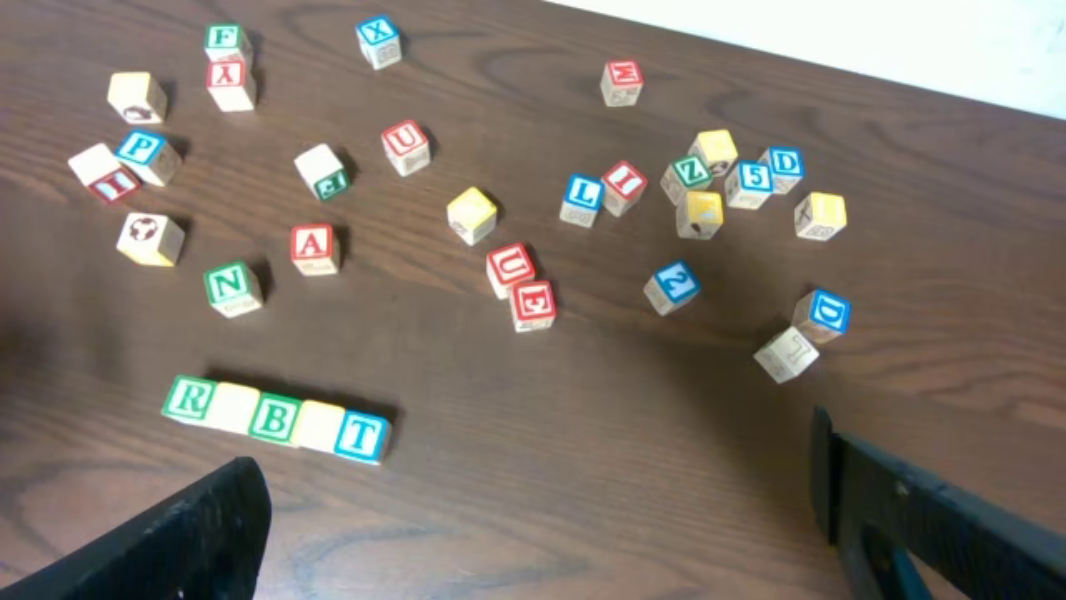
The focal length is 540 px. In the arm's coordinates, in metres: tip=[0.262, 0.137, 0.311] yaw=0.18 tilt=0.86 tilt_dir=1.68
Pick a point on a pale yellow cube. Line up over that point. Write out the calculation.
Pale yellow cube: pixel (320, 419)
Where the gripper would land: (492, 529)
Offset right in the picture ≈ -0.122 m
Offset up in the picture ≈ 0.069 m
Picture right, in the arm's axes = (cos(yaw), sin(yaw)) = (cos(0.18), sin(0.18)) = (0.984, 0.179)
Picture up, in the arm's axes = (-sin(yaw), cos(yaw)) = (-0.179, 0.984)
Move = offset right × picture right + offset up × picture up = -0.122 × (0.984, 0.179) + 0.069 × (-0.179, 0.984) = (-0.132, 0.046) m
Goal = tip + move = (0.262, 0.137) + (-0.132, 0.046) = (0.130, 0.183) m
Length of the move = √((-0.132)² + 0.046²) = 0.140 m
Already lined up (within 0.02 m)? 0.140 ≥ 0.02, so no
